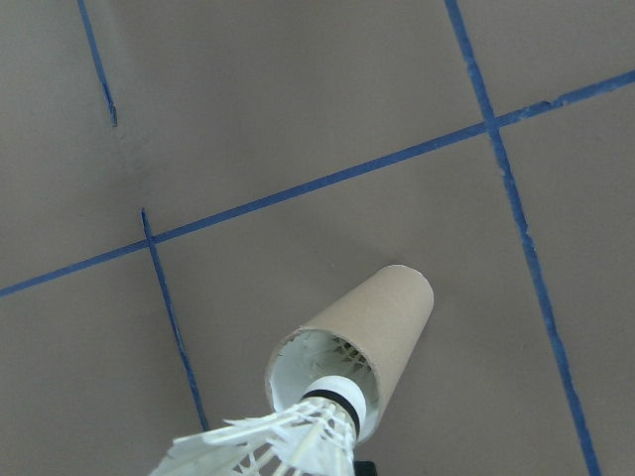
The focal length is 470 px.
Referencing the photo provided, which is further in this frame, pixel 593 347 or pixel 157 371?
pixel 157 371

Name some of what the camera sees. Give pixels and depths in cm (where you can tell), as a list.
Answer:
- tube (383, 317): 29.1 cm
- shuttlecock (288, 440)

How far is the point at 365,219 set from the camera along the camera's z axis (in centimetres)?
46.8

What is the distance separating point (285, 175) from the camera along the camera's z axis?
0.494 meters

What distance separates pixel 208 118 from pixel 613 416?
492 mm

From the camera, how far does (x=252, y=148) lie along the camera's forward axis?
50.4 centimetres

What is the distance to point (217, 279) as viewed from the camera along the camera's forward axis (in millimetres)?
534

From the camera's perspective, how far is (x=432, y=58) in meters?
0.431

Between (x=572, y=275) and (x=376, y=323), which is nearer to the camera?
(x=376, y=323)

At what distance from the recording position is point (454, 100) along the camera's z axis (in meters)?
0.428

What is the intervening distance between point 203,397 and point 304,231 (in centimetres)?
24.0

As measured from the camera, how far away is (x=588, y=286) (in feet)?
1.328

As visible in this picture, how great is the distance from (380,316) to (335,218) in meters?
0.204

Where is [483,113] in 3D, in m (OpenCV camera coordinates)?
(0.150, -0.120, 0.421)

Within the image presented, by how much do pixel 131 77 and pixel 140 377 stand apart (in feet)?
1.203

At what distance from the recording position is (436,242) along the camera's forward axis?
1.465ft

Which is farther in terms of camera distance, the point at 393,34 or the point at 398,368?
the point at 393,34

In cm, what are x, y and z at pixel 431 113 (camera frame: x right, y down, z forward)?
(10.7, -12.4, 43.6)
